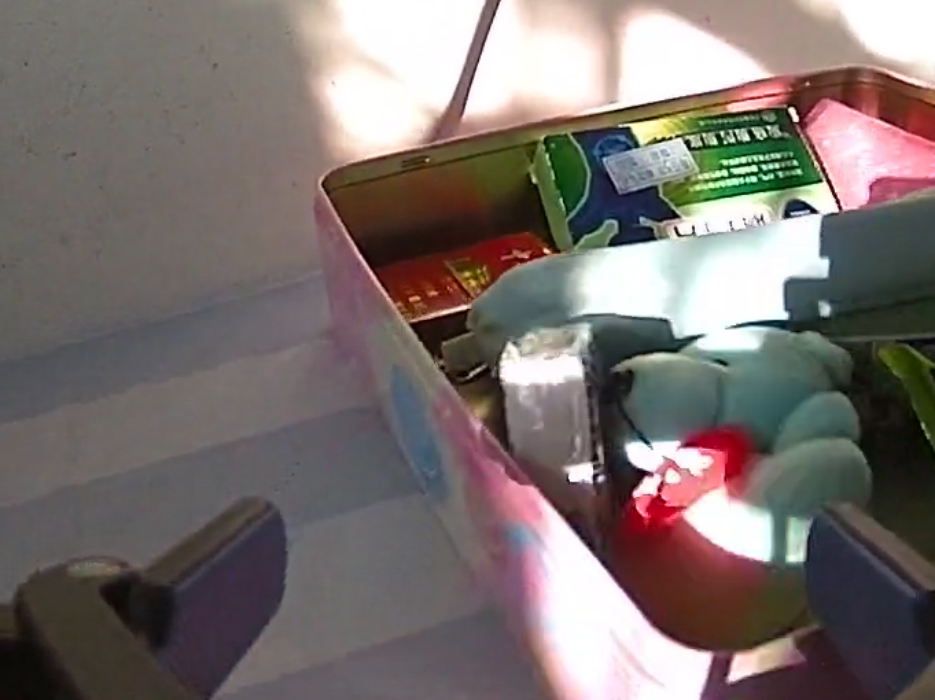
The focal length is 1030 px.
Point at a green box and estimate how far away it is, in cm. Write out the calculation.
Position in the image: (684, 181)
Opposite edges: (537, 193), (816, 158)
Apparent size = sqrt((816 - 537)^2 + (193 - 158)^2) = 281 px
Physical size ≈ 13.2 cm
Depth = focal length * physical size / apparent size = 1030 * 13.2 / 281 = 48.4 cm
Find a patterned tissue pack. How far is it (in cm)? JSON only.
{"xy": [553, 394], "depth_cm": 24.8}
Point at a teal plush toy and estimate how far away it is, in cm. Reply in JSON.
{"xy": [759, 408], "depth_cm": 26.9}
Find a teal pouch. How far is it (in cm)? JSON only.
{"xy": [787, 271], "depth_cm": 32.6}
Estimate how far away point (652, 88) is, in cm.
56.9
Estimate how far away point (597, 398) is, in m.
0.266
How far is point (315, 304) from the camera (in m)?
0.472
